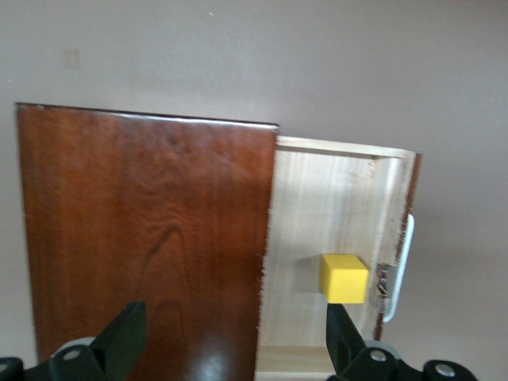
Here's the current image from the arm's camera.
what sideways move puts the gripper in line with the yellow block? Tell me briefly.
It comes to 0.124 m to the right.
